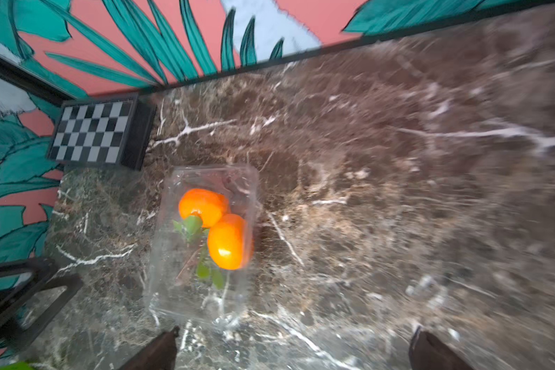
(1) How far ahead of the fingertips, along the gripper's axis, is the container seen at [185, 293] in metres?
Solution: 0.19m forward.
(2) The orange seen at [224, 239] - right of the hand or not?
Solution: no
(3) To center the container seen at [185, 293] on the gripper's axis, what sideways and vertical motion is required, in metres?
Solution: It's 0.16m left and 0.17m down in the gripper's frame.
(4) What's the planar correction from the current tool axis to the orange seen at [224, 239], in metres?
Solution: To line the gripper up with the orange seen at [224, 239] in its own frame, it should move 0.08m left and 0.07m down.
